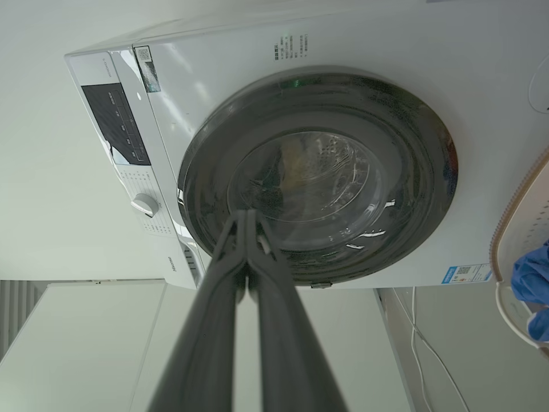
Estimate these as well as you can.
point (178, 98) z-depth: 433 mm
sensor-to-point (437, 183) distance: 495 mm
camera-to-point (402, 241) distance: 594 mm
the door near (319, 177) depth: 590 mm
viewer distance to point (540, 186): 470 mm
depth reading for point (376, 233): 606 mm
